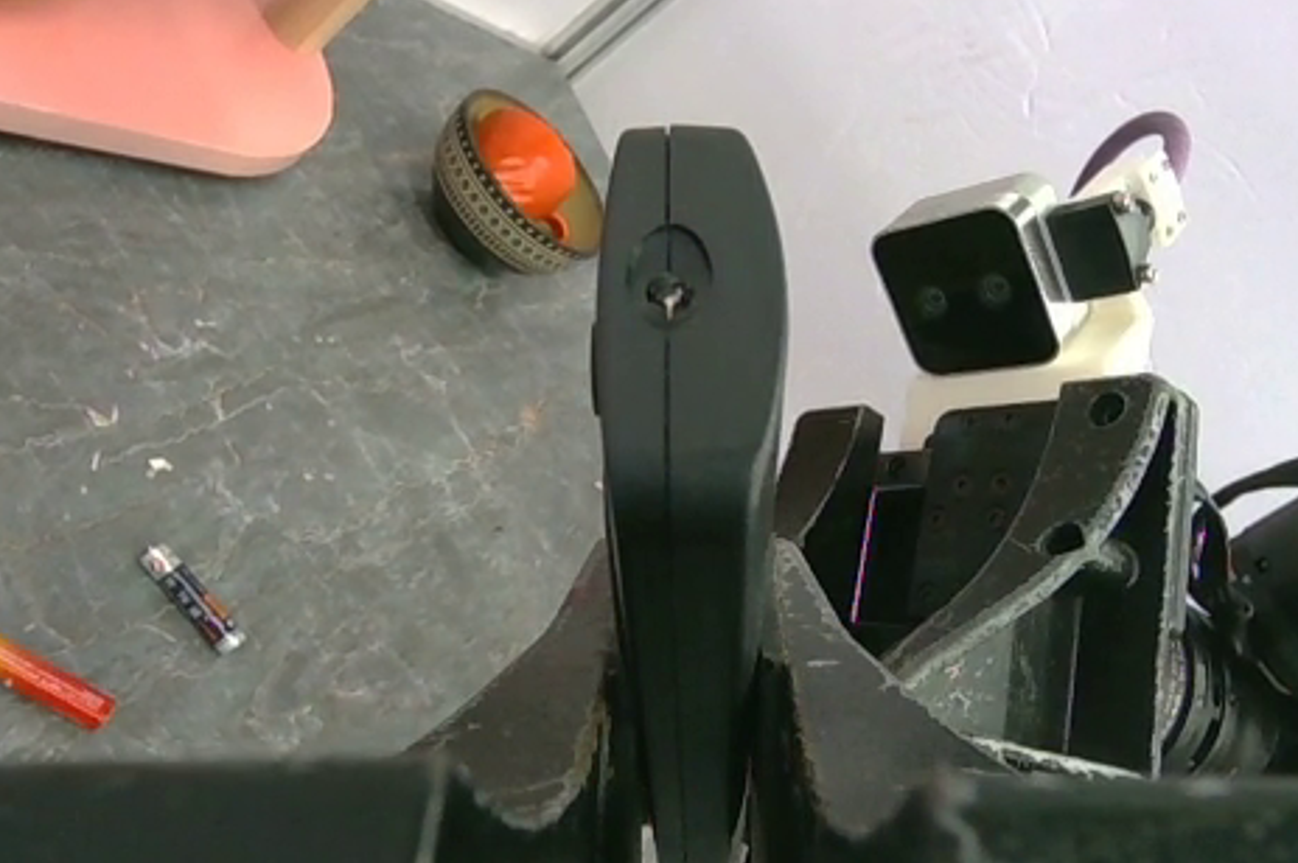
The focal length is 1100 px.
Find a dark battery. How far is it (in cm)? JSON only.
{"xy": [172, 572], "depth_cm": 36.1}
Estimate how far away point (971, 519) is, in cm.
24.3
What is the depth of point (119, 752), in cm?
32.4
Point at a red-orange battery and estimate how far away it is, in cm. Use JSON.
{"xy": [4, 662], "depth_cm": 30.2}
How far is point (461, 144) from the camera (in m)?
0.580
